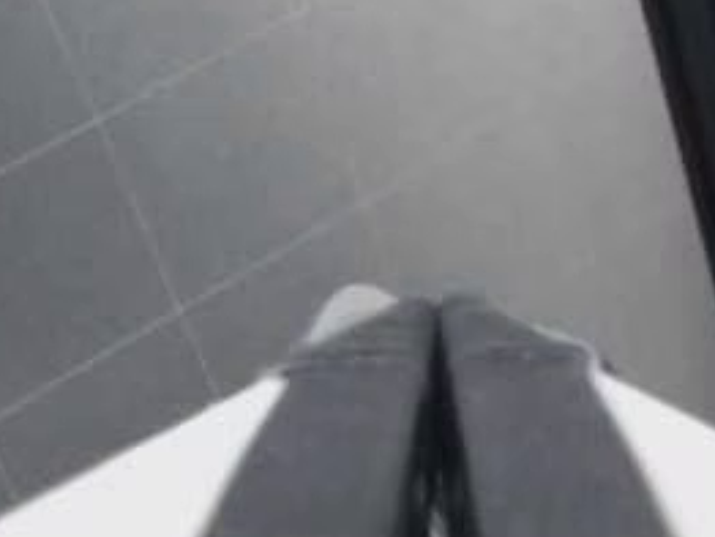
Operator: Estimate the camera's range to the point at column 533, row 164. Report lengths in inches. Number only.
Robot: 16.5
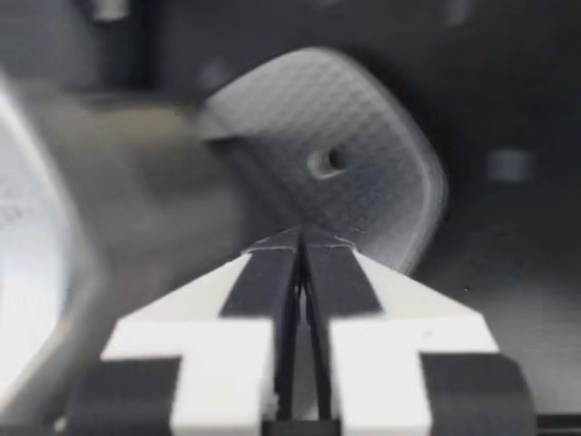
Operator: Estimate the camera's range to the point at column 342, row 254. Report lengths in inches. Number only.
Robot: 3.8
